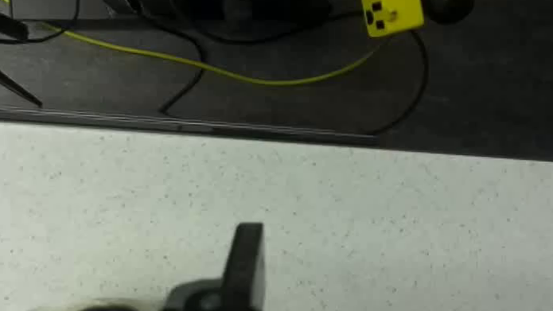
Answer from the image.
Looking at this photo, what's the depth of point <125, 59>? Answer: Approx. 1.30 meters.
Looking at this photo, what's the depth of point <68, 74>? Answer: Approx. 1.30 meters.
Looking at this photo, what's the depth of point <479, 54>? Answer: Approx. 1.31 meters.
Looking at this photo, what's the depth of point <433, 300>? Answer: Approx. 0.39 meters.
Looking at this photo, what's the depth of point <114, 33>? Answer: Approx. 1.29 meters.
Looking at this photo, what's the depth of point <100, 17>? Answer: Approx. 1.24 meters.
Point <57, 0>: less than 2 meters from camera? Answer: Yep.
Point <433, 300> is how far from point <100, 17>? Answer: Approx. 1.04 meters.
